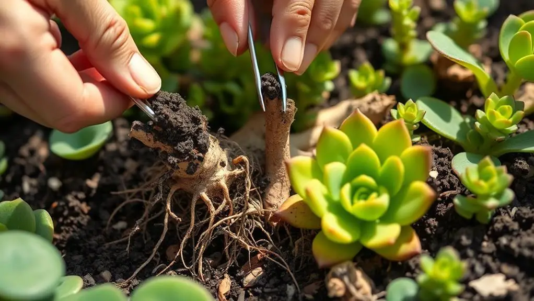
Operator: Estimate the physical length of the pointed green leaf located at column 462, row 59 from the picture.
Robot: Approximately 4.3 centimetres.
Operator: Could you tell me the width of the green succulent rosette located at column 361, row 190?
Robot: Approximately 6.2 centimetres.
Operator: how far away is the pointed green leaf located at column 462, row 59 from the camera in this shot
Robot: Approximately 36.9 centimetres.
